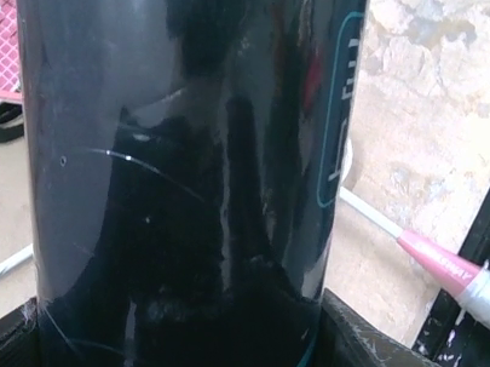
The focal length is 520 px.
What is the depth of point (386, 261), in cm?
32.1
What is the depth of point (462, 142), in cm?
34.1
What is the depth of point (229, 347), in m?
0.097
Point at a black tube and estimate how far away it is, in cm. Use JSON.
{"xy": [190, 15], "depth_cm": 7.4}
